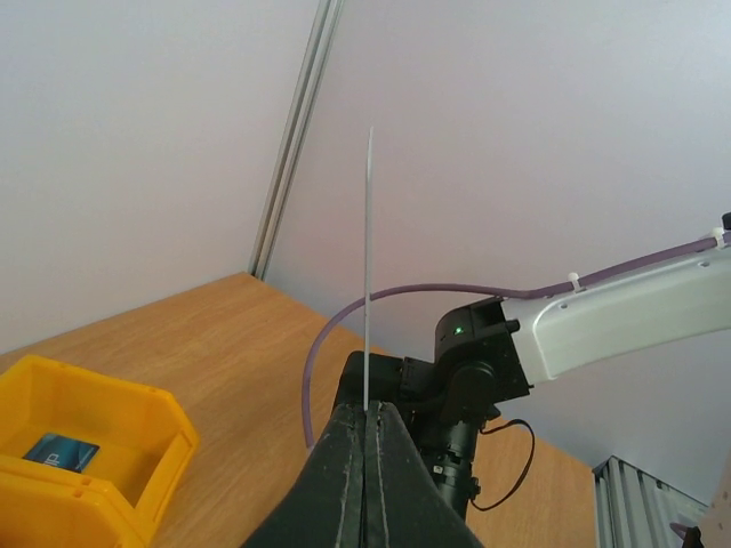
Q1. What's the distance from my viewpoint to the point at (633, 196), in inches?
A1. That's 25.1 inches.

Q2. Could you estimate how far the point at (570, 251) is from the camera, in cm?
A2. Estimated at 69.1 centimetres.

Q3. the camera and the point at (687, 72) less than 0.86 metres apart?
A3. Yes

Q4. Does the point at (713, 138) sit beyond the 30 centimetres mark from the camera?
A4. Yes

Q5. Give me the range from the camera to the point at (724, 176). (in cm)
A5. 58.9 centimetres or so.

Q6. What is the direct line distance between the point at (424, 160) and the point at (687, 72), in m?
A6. Estimated: 0.370 metres.

